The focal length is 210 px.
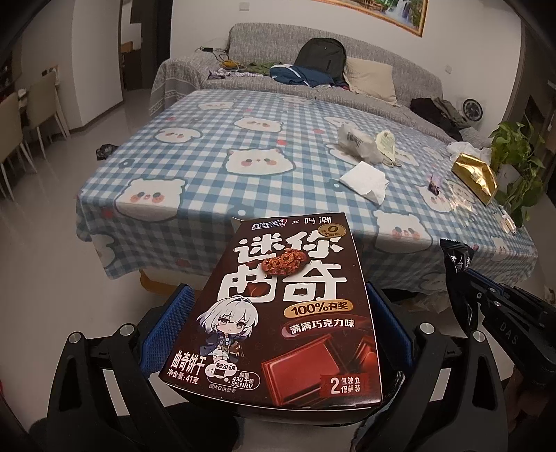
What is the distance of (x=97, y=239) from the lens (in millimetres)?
260

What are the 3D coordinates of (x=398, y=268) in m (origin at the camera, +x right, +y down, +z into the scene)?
(0.195, 0.064, 0.298)

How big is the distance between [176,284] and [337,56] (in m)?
1.73

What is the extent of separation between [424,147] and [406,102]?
128.6 cm

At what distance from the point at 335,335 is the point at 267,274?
0.05 meters

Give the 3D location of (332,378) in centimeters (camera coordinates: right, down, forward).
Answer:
(2.0, 5.3, 6.1)

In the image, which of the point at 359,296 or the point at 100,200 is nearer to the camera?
the point at 359,296

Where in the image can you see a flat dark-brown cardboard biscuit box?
(281, 306)

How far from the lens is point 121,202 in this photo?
0.23m

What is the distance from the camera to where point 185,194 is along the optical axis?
24.8 cm

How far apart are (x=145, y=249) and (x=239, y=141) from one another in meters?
0.24

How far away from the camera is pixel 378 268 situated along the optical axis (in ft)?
0.98

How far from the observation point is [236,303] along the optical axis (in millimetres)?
100

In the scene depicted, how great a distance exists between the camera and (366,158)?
35.6cm

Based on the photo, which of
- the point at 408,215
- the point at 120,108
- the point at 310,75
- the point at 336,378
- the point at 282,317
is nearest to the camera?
the point at 336,378

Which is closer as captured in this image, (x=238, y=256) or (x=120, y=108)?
(x=238, y=256)

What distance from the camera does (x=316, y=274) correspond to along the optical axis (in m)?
0.11

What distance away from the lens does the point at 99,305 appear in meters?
0.52
